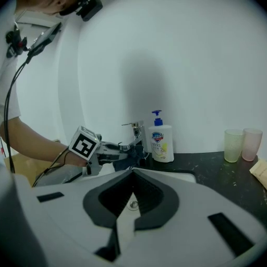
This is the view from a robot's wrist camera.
I'm wondering how far the faucet at <135, 130> is from the point at <62, 116>. Report lengths in inches. Tell me briefly.
It comes to 23.9 inches.
What's the depth of the faucet at <135, 130> in this frame? Report lengths in inches. Tell me briefly.
Estimated at 13.2 inches.
Depth reading at the point at <74, 71>? Report lengths in inches. Tell me briefly.
20.7 inches.
The point at <106, 124> — depth? Report lengths in inches. Tell me briefly.
I'd say 21.1 inches.
Length of the straight line joining the point at <201, 111> and the point at <74, 71>? Report lengths in inches. Tell me briefly.
They're about 40.7 inches apart.
Please report the distance between the lens and the point at <81, 172>. Report lengths in inches. Tell me briefly.
12.6 inches from the camera.
